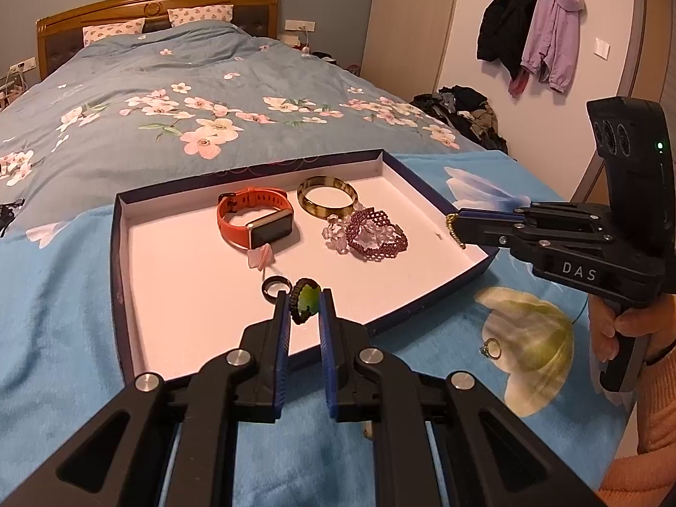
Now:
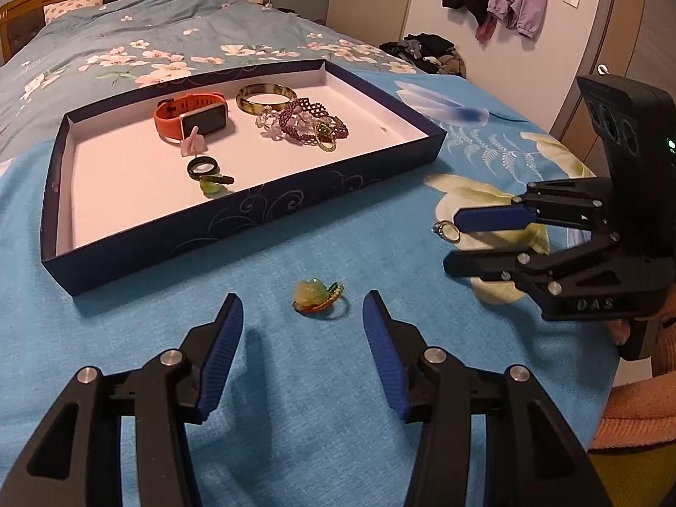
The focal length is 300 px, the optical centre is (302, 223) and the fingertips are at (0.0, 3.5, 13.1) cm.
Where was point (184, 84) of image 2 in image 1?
[245, 174]
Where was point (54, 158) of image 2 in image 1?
[113, 257]
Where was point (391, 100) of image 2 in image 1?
[448, 206]
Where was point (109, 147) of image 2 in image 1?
[168, 239]
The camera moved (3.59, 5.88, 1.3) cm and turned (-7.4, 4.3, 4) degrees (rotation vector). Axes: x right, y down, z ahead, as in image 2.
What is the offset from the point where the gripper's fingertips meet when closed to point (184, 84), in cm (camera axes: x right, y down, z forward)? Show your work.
In image 1: (245, 174)
Lens distortion: too large to triangulate
Depth by eye ≈ 25.8 cm
Right of the camera ≈ -11.7 cm
Down from the camera ≈ -13.7 cm
From the fingertips = (right, down, depth) - fingertips = (-11.7, -13.7, 25.8) - (0.0, 3.5, 13.1) = (-11.7, -17.2, 12.7) cm
Between the fingers? no
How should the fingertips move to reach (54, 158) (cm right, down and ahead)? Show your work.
In image 1: (113, 257)
Lens distortion: too large to triangulate
Depth by eye ≈ 15.8 cm
Right of the camera ≈ -18.1 cm
Down from the camera ≈ -4.7 cm
From the fingertips = (right, down, depth) - fingertips = (-18.1, -4.7, 15.8) - (0.0, 3.5, 13.1) = (-18.1, -8.2, 2.7) cm
Between the fingers? no
